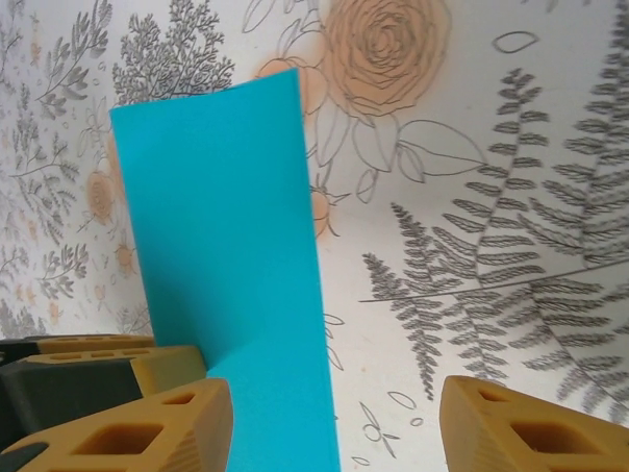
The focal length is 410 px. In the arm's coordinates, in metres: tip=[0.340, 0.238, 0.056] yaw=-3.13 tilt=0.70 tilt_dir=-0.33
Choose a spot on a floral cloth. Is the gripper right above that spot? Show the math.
Floral cloth: at (486, 156)
Where the gripper would land: (419, 335)
Error right in the image ~ 0.017 m
Error up in the image ~ 0.054 m
Image right, in the arm's axes = (cos(yaw), sin(yaw)) = (cos(-3.13), sin(-3.13)) = (-1.000, -0.012)
Image up, in the arm's axes = (-sin(yaw), cos(yaw)) = (0.012, -1.000)
Move = error right * image right + error up * image up = 0.017 * (-1.000, -0.012) + 0.054 * (0.012, -1.000) = (-0.016, -0.054) m
New position = tip + move = (0.340, 0.238) + (-0.016, -0.054) = (0.324, 0.184) m
Distance to move = sqrt((-0.016)**2 + (-0.054)**2) = 0.056 m
Lined up (within 0.02 m)? 0.056 >= 0.02, so no
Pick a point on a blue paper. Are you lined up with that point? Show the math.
Blue paper: at (214, 164)
Where the gripper would land: (419, 335)
Error right in the image ~ -0.089 m
Error up in the image ~ 0.050 m
Image right, in the arm's axes = (cos(yaw), sin(yaw)) = (cos(-3.13), sin(-3.13)) = (-1.000, -0.012)
Image up, in the arm's axes = (-sin(yaw), cos(yaw)) = (0.012, -1.000)
Move = error right * image right + error up * image up = -0.089 * (-1.000, -0.012) + 0.050 * (0.012, -1.000) = (0.090, -0.049) m
New position = tip + move = (0.340, 0.238) + (0.090, -0.049) = (0.430, 0.189) m
Distance to move = sqrt(0.090**2 + (-0.049)**2) = 0.102 m
Lined up (within 0.02 m)? 0.102 >= 0.02, so no
